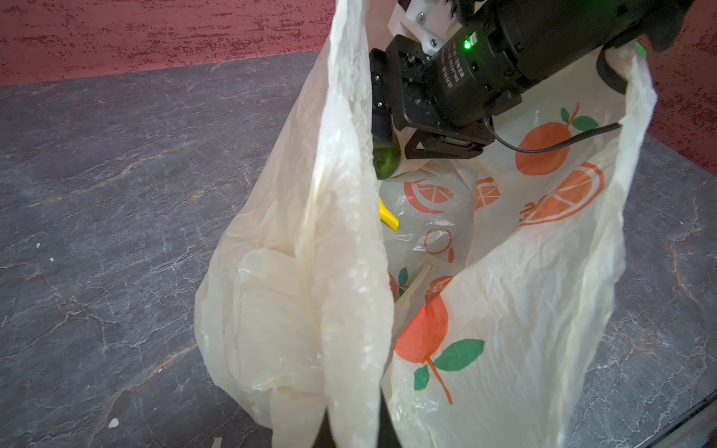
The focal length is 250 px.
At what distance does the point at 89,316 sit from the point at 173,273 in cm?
7.2

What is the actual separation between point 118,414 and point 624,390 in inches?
16.21

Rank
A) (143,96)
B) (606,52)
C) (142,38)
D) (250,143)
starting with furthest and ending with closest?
(142,38) > (143,96) > (250,143) > (606,52)

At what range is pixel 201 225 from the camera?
0.290 meters

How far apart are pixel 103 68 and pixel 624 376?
86.2 cm

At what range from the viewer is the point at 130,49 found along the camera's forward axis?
478 millimetres

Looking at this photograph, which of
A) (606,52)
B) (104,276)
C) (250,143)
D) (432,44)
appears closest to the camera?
(606,52)

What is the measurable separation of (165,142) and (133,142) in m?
0.045

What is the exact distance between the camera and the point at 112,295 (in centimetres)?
24.1

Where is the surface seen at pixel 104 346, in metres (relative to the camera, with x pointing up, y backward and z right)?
(-0.100, -0.217, -0.218)

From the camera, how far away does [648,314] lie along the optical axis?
9.97 inches

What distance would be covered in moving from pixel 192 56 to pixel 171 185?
0.349m

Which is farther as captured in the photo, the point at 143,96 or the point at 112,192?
the point at 143,96

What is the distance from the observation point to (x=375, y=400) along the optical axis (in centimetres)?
6.7

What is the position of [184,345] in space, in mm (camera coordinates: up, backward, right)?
(-101, -221, -150)

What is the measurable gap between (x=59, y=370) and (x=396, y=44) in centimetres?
35.6

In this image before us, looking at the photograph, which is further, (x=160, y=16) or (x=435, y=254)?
(x=160, y=16)

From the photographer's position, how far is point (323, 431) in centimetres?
6.2

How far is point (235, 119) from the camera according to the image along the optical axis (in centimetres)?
40.7

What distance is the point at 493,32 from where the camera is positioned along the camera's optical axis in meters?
0.138

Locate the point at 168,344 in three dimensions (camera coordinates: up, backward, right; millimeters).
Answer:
(-100, -220, -164)

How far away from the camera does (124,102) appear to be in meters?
0.421
